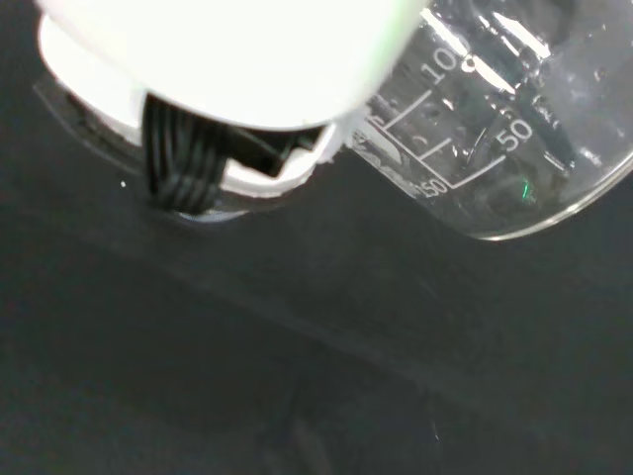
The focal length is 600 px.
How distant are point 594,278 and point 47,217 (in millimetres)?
266

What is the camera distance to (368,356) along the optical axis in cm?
27.7

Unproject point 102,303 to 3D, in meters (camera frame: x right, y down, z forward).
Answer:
(-0.091, 0.027, 0.254)

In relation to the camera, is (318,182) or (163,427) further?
(318,182)

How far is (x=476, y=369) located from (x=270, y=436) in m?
0.10

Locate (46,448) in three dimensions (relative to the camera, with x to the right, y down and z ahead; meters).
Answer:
(-0.105, 0.081, 0.236)

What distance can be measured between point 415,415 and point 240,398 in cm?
8.0

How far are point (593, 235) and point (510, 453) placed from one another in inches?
4.88

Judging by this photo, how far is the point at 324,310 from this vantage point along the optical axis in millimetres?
277

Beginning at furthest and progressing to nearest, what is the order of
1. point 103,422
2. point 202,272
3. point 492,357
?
1. point 492,357
2. point 202,272
3. point 103,422

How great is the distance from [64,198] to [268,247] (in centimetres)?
9.0

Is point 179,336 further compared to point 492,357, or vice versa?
point 492,357

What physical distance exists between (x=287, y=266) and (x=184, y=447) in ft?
0.29

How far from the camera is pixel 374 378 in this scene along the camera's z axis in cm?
27.5

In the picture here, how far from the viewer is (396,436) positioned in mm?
270

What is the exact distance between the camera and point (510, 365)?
29.3cm

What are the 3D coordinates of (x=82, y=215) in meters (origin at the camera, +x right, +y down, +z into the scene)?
(-0.102, -0.010, 0.261)

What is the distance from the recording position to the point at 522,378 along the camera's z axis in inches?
11.53

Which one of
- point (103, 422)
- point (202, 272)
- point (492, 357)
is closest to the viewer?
point (103, 422)

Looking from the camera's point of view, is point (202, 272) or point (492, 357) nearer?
point (202, 272)

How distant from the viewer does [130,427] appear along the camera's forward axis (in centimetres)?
24.5

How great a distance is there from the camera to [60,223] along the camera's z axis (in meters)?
0.26

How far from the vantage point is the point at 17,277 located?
0.816 ft
